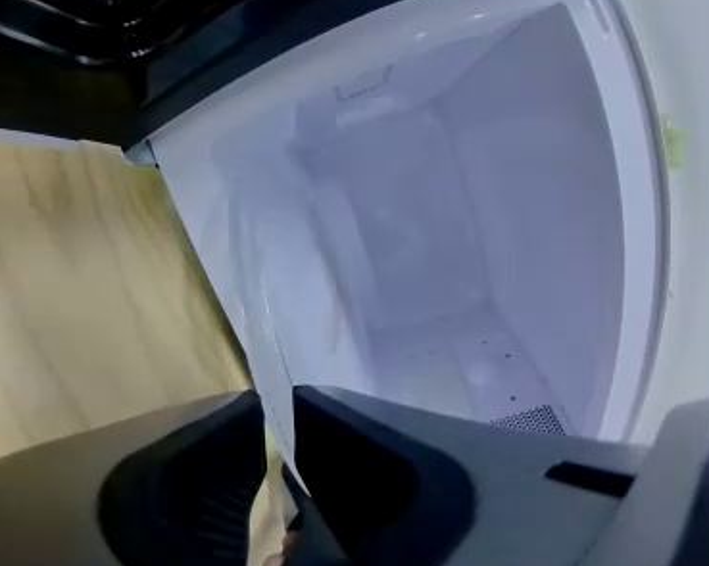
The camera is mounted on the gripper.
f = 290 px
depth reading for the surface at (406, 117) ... 12.9 inches.
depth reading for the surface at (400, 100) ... 11.7 inches.
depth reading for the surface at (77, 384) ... 3.0 inches.
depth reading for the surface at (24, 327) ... 2.3 inches.
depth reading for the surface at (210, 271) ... 5.5 inches.
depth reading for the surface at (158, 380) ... 4.5 inches.
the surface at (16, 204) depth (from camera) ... 2.2 inches.
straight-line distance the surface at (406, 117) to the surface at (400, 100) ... 1.3 inches.
